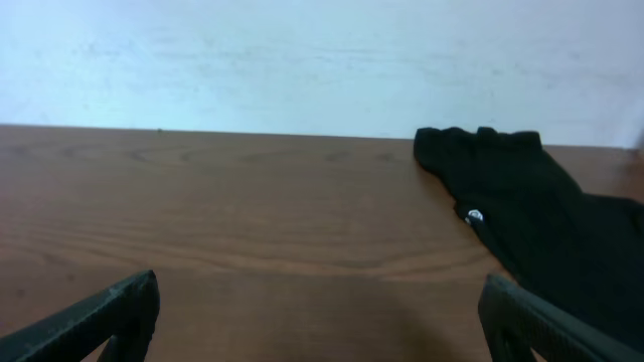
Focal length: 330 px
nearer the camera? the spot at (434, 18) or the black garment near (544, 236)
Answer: the black garment near (544, 236)
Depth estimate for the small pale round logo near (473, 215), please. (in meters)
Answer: approx. 0.389 m
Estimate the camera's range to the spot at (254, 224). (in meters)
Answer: approx. 0.389 m
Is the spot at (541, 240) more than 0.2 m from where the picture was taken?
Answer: yes
